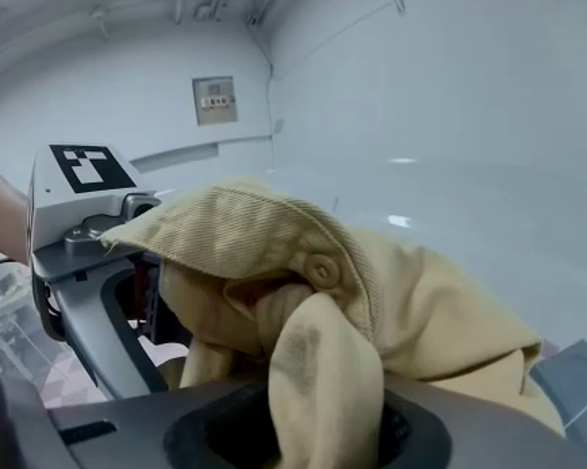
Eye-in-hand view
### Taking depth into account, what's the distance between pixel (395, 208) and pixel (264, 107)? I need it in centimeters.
about 199.2 cm

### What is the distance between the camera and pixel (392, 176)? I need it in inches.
about 50.7 in

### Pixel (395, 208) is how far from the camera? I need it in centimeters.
about 132.8 cm

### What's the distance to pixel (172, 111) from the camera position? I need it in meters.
about 1.911 m

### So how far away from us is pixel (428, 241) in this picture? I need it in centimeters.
about 115.9 cm

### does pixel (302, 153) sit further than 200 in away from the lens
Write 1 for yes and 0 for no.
0

